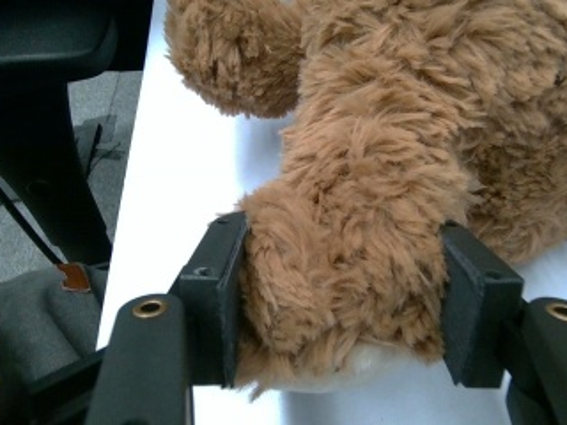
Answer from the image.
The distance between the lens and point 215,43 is 14.9 cm.
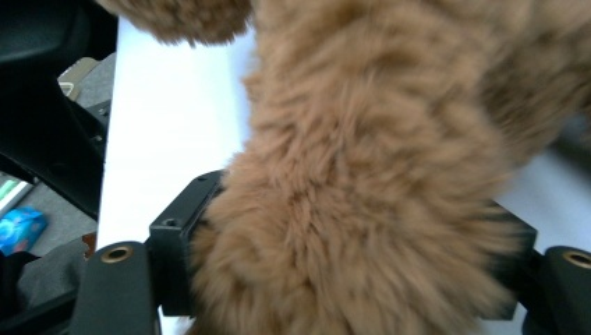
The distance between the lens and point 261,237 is 6.5 cm.
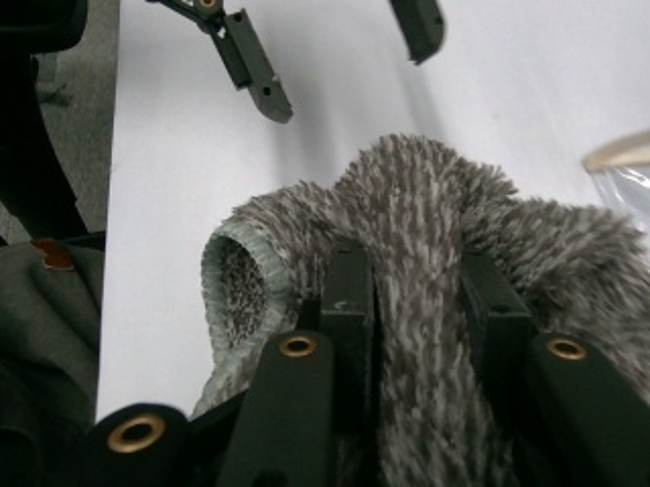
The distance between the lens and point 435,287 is 8.1 cm.
